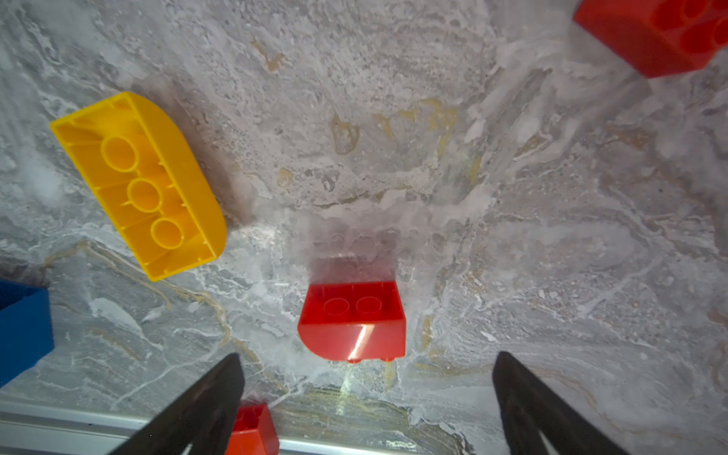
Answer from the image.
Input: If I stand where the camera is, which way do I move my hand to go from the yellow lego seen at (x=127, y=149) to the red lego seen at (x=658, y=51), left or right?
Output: Right.
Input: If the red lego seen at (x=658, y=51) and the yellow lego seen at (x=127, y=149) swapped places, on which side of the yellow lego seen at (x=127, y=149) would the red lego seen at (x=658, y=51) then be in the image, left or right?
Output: Left.
